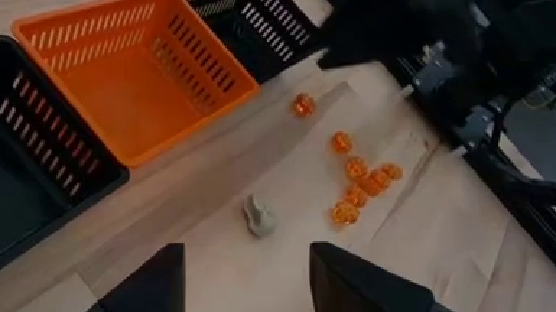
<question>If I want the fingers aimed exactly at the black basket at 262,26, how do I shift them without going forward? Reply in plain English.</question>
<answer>Before approaching the black basket at 262,26, the arm must first move 4.1 centimetres right and 4.2 centimetres up.</answer>
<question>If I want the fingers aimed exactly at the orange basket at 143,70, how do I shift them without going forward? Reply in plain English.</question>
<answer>Before approaching the orange basket at 143,70, the arm must first move 7.0 centimetres left and 1.0 centimetres up.</answer>
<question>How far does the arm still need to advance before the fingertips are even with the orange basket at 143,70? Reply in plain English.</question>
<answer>Counting only the direction the gripper points, the orange basket at 143,70 is ahead of the jaw tips by 30.5 centimetres.</answer>
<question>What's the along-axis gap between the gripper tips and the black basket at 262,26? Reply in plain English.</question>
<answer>The black basket at 262,26 lies ahead of the gripper tips, along the gripper axis, by 43.6 centimetres.</answer>
